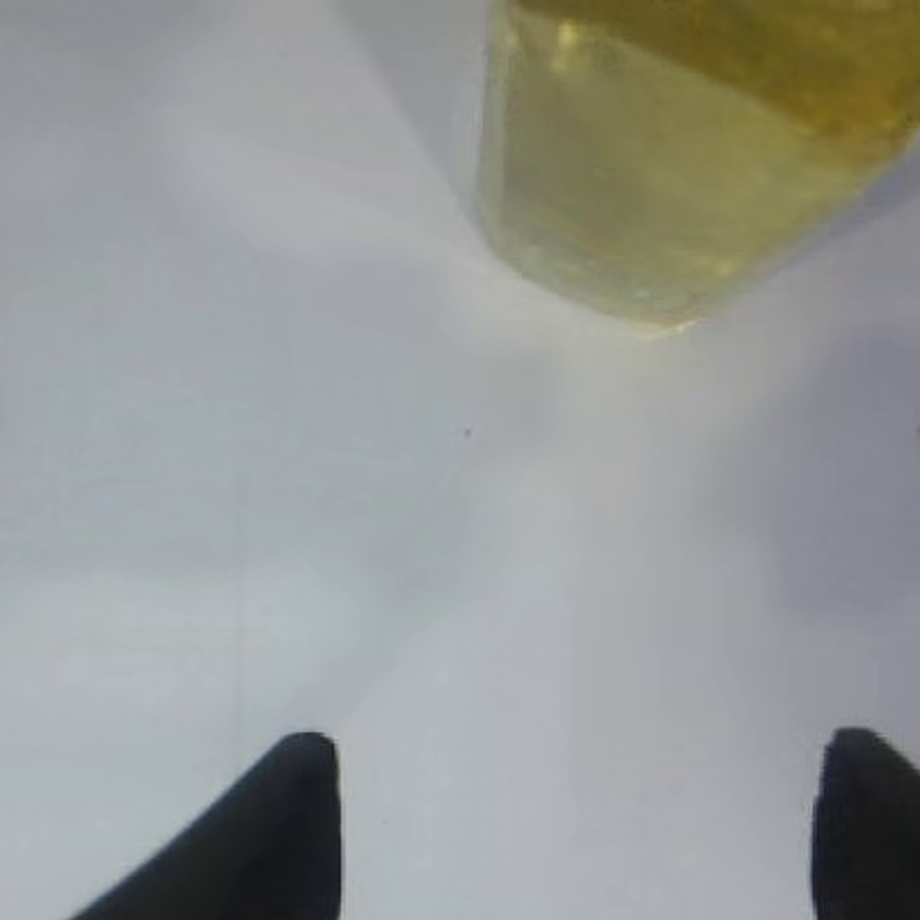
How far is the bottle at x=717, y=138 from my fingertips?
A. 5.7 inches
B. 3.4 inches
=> B
